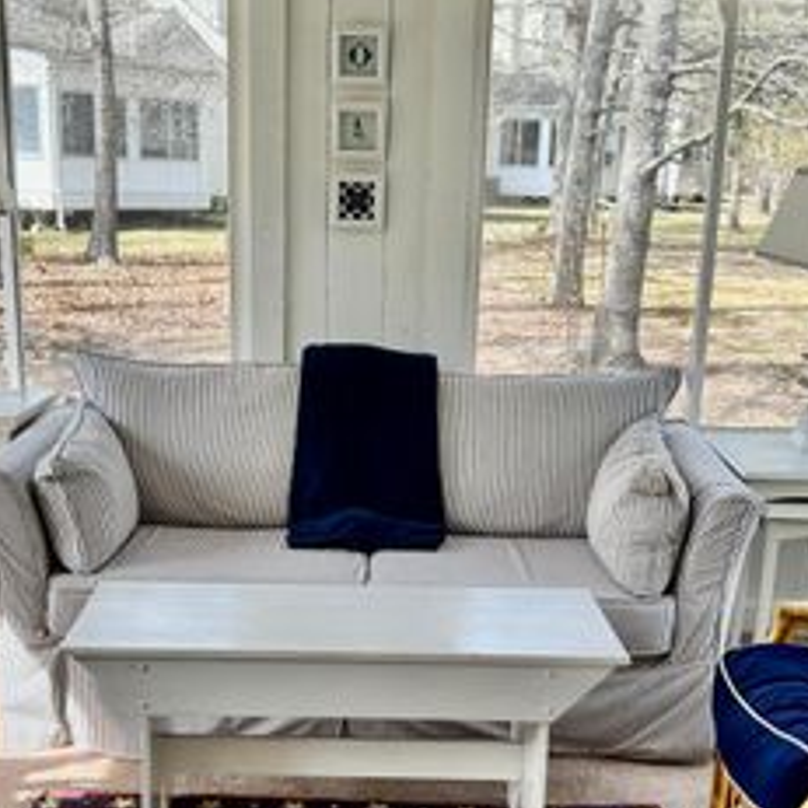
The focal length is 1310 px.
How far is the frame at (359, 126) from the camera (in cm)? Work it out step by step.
Edge pixels: (359, 102), (359, 157)
Actual size ~ 15.8 cm
Size in the image = 157 - 102 = 55 px
Depth = focal length * actual size / size in the image = 1310 * 15.8 / 55 = 376.3 cm
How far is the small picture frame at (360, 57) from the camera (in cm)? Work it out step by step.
Edge pixels: (360, 25), (360, 82)
Actual size ~ 16.1 cm
Size in the image = 82 - 25 = 57 px
Depth = focal length * actual size / size in the image = 1310 * 16.1 / 57 = 370.0 cm
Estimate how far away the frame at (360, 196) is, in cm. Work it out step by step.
Edge pixels: (356, 170), (356, 230)
Actual size ~ 17.5 cm
Size in the image = 230 - 170 = 60 px
Depth = focal length * actual size / size in the image = 1310 * 17.5 / 60 = 382.1 cm
